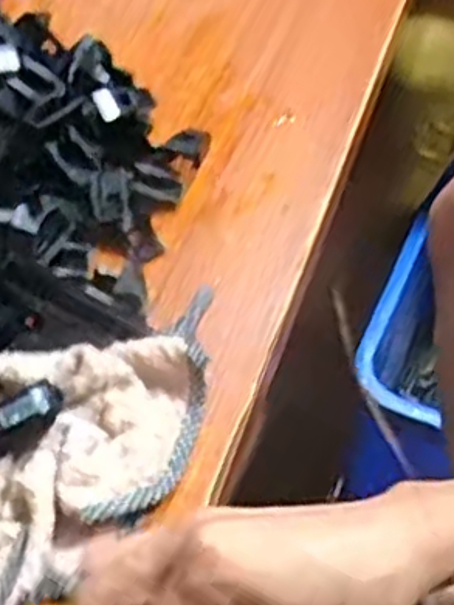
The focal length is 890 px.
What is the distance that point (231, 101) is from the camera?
54.1cm

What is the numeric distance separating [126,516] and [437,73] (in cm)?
52.6

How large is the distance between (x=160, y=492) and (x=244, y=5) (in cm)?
41.5

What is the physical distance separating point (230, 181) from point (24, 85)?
0.12m

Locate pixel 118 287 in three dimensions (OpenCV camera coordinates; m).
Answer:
(-0.053, -0.008, 0.448)

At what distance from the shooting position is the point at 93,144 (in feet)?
1.62

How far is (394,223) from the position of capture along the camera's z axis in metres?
0.88

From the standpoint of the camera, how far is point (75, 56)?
528 millimetres

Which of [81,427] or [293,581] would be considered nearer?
[293,581]

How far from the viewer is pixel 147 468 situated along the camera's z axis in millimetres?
382

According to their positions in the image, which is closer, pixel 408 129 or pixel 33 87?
pixel 33 87

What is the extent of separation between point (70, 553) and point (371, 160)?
56.1 cm

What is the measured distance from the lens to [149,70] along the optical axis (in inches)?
21.78

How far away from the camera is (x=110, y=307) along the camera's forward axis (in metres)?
0.44

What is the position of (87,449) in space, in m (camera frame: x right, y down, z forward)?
(-0.058, 0.061, 0.382)

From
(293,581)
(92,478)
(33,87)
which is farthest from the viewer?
(33,87)

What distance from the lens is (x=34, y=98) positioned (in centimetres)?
49.1

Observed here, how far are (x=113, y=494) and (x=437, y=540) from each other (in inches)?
5.23

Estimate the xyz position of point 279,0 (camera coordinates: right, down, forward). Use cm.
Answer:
(4.0, -22.8, 66.7)

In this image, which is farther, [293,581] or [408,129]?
[408,129]

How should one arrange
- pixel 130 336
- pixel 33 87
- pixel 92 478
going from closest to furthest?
pixel 92 478 → pixel 130 336 → pixel 33 87

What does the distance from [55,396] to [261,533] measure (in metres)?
0.11

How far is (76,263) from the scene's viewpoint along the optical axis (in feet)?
1.51
